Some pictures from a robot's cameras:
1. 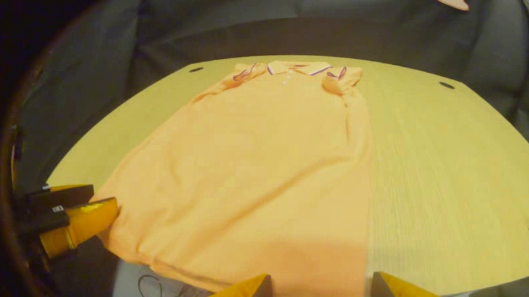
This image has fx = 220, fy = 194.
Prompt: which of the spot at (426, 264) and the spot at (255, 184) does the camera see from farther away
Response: spot at (255, 184)

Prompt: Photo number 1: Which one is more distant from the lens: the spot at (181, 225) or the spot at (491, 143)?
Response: spot at (491, 143)

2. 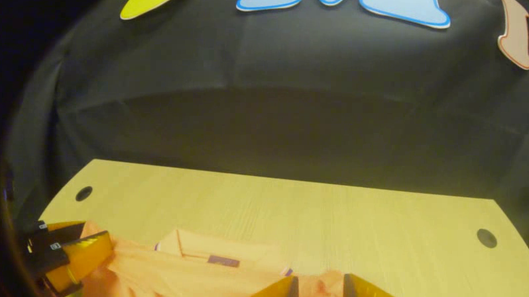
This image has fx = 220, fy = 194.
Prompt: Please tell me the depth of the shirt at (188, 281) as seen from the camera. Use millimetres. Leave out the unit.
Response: 183

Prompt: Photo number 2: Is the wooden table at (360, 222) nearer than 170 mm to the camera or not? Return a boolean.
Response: False

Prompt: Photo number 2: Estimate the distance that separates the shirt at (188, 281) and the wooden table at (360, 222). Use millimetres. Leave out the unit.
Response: 256

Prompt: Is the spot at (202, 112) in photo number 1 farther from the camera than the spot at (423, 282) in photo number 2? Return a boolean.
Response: True

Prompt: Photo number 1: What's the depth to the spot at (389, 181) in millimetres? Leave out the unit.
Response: 180

